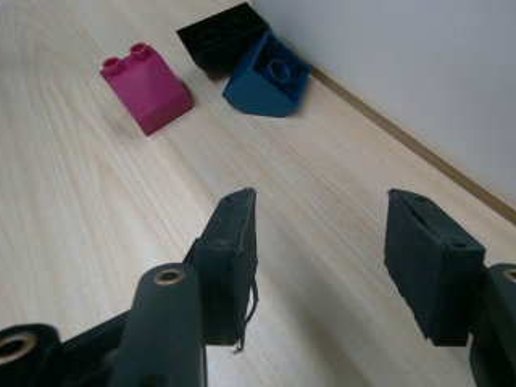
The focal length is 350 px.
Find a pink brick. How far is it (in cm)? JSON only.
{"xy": [145, 86], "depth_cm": 18.7}
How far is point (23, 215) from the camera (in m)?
0.178
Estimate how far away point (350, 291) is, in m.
0.136
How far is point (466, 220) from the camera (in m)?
0.145
